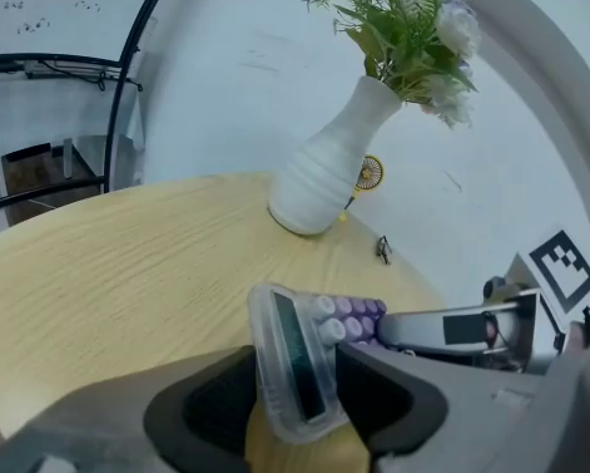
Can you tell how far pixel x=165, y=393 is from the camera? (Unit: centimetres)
4.3 cm
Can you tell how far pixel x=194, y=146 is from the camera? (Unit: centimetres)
58.2 cm
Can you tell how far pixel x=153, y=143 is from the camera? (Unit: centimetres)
63.7 cm
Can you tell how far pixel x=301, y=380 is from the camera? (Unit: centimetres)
7.8 cm
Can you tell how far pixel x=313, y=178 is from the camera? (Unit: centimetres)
19.3 cm
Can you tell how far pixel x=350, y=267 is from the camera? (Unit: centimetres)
26.0 cm
